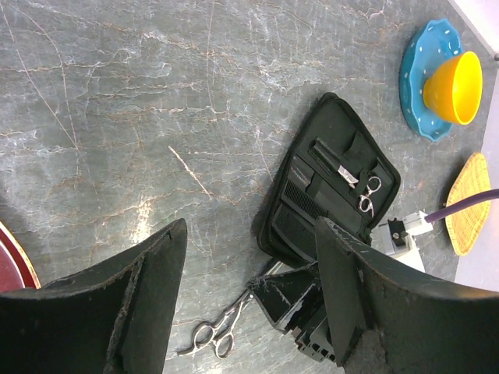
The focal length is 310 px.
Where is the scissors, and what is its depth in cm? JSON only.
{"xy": [221, 336], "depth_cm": 33.9}
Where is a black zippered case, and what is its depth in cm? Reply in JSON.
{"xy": [309, 191], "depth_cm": 38.2}
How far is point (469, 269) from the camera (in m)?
0.740
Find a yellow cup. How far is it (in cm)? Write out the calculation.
Pixel: (453, 89)
Opposite edges: (452, 58), (452, 121)
Size in the image = 121 − 58 = 63 px
Actual size ≈ 9.6 cm
Distance from the camera = focal length × actual size ÷ size in the image = 310 × 9.6 ÷ 63 = 47.2 cm
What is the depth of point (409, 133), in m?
0.522
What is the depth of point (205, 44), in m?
0.287
